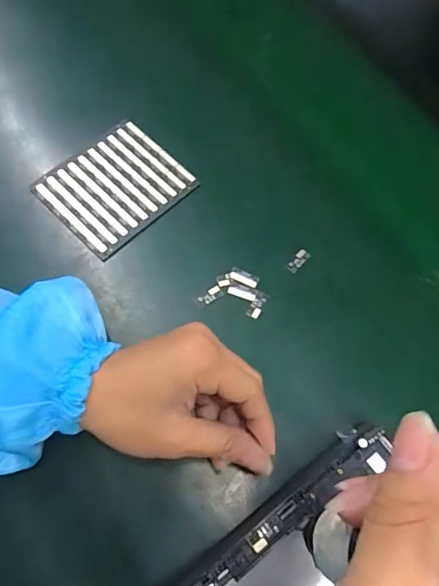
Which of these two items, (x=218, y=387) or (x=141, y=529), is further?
(x=141, y=529)

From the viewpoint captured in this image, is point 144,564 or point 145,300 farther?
point 145,300

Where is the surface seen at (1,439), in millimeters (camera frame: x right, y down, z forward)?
(-110, 74, 230)

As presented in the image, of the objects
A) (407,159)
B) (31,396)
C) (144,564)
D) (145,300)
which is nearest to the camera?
(31,396)

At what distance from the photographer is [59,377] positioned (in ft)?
0.788

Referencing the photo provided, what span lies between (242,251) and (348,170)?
0.138 metres

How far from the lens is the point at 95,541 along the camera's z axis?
27.1cm

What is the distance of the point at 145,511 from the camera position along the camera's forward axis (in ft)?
0.915

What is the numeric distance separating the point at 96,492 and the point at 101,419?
0.070 meters

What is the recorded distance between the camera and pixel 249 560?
24.5 cm

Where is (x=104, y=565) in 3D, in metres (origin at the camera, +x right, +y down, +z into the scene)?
(-0.067, 0.158, 0.265)

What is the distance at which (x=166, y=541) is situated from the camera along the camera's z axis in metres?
0.271

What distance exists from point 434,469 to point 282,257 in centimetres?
22.7

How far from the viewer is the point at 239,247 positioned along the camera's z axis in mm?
344

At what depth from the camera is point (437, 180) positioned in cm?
41.0

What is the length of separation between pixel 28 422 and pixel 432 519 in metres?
0.190

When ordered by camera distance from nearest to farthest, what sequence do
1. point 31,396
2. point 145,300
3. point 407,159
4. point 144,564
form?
point 31,396, point 144,564, point 145,300, point 407,159

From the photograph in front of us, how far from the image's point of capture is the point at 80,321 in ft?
0.872

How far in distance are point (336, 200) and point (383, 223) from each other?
2.15 inches

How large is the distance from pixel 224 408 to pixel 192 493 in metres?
0.057

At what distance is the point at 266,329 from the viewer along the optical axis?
0.326 m

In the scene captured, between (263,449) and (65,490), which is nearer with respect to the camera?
(263,449)

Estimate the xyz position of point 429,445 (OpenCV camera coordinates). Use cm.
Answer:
(6.1, 4.4, 13.2)
